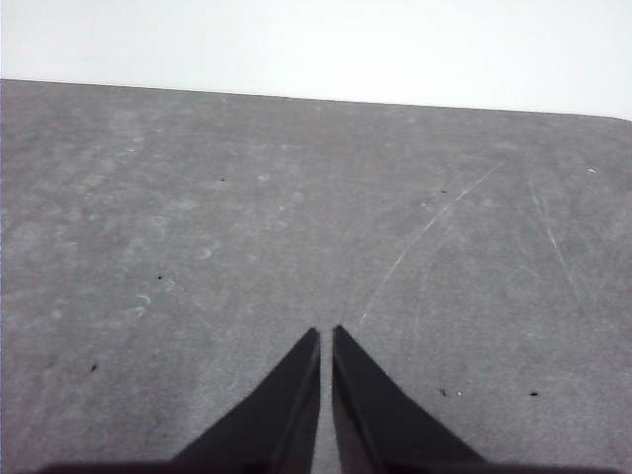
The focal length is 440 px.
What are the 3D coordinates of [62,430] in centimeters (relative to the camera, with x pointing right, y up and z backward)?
(-12.8, -9.6, -21.9)

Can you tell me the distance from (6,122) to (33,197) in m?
0.207

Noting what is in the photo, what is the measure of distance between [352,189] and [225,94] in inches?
13.24

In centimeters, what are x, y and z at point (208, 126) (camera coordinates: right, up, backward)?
(-14.7, 13.9, -57.1)

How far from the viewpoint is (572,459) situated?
0.228 metres

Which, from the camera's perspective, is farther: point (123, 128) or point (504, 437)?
point (123, 128)

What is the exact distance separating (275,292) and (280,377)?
22.6 cm

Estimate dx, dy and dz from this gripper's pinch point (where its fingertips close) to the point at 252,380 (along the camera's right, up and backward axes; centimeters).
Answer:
(-4.2, -5.3, -13.0)

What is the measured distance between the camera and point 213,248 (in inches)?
13.95

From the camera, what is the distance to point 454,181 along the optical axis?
493 mm

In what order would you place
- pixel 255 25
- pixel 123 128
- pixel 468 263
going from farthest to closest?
pixel 255 25 → pixel 123 128 → pixel 468 263

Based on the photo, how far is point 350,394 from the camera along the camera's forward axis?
88 mm

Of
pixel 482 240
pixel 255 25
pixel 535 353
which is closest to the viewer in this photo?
pixel 535 353

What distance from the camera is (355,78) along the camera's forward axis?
26.81 inches

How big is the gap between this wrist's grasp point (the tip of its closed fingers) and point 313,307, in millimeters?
185

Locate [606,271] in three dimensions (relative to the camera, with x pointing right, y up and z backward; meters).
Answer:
(0.234, -0.029, -0.370)

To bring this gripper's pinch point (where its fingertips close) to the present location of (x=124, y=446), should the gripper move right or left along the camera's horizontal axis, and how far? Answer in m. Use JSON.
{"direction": "left", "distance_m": 0.097}

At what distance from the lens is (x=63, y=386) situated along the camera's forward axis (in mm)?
240

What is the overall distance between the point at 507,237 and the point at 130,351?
318mm

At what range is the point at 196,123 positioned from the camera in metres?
0.575

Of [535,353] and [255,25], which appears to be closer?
[535,353]

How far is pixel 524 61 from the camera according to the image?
67.2 cm

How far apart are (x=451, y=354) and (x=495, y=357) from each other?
0.090ft

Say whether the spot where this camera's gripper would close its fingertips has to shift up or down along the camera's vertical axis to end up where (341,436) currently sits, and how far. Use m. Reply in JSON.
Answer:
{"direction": "down", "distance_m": 0.019}

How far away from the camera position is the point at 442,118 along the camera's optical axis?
2.197 ft

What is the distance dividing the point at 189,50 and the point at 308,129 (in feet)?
0.749

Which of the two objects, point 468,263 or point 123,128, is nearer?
point 468,263
